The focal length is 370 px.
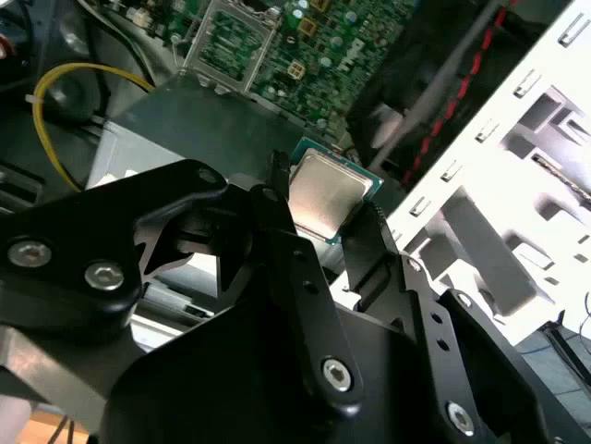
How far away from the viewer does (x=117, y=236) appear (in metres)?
0.073

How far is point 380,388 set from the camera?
0.073m

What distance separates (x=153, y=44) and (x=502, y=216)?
0.933ft

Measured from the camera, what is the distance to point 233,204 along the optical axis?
0.109 metres

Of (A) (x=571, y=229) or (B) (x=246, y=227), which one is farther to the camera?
(A) (x=571, y=229)

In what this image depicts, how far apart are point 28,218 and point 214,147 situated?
14.5 cm

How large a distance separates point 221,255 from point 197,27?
0.235 metres

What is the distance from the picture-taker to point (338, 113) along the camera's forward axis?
32.0 centimetres

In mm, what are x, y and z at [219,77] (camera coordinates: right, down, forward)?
(-62, -117, 300)

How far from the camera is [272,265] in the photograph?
8.2cm

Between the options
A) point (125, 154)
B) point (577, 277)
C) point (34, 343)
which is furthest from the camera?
point (577, 277)

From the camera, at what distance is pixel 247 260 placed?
3.84 inches

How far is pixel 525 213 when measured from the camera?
0.241 meters

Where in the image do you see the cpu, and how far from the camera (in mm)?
[325, 197], 151 mm

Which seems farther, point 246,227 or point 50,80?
point 50,80

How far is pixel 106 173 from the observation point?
18.6 cm

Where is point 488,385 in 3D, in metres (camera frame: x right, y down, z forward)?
(0.051, 0.043, 0.095)

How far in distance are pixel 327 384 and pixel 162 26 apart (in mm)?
295
